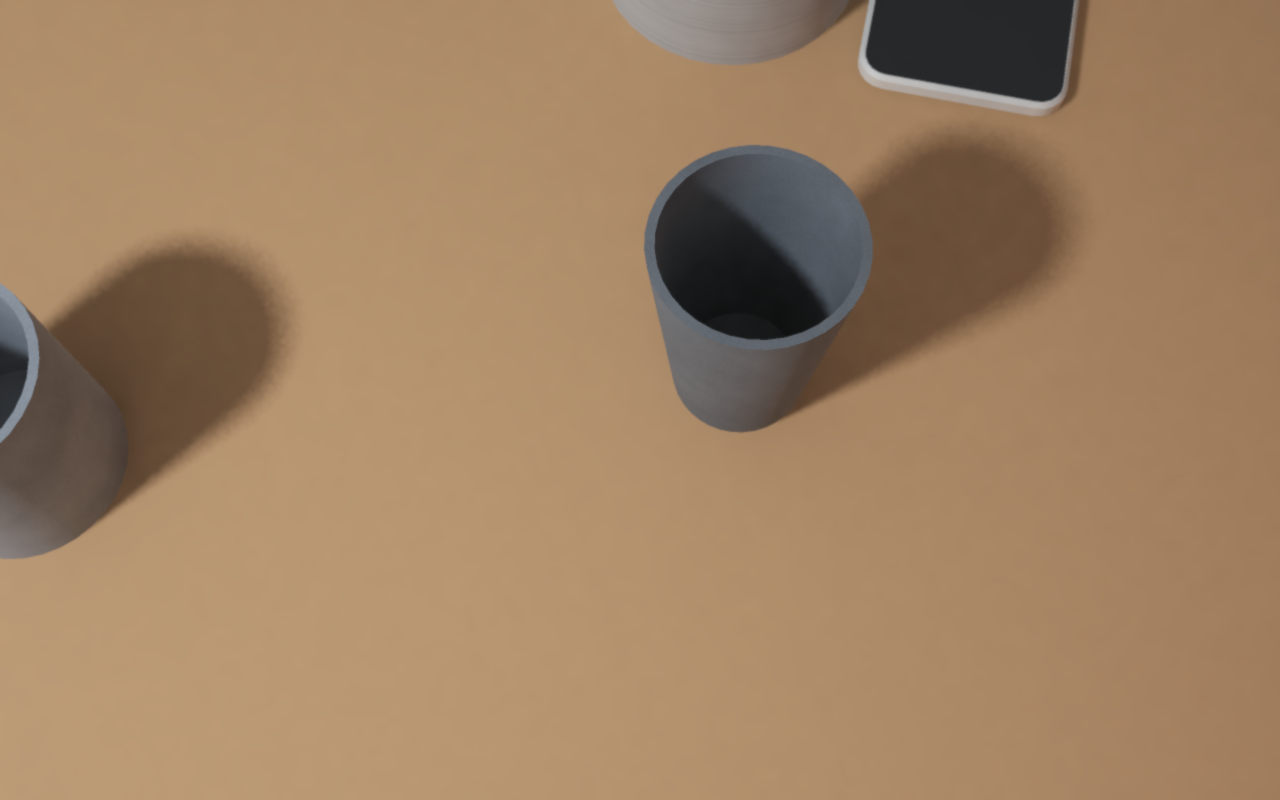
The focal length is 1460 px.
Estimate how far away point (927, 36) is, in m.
0.55
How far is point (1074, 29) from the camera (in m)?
0.55
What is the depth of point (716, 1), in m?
0.52
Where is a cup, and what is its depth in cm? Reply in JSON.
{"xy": [753, 278], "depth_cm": 49.0}
